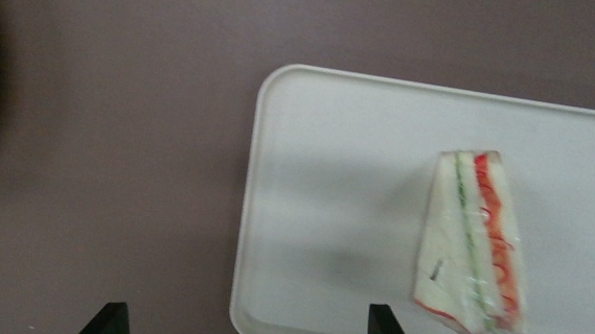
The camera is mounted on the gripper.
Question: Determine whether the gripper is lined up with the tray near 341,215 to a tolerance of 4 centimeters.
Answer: Nope

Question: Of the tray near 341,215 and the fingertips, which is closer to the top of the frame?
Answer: The tray near 341,215

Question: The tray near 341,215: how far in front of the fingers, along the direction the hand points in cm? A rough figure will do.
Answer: 20

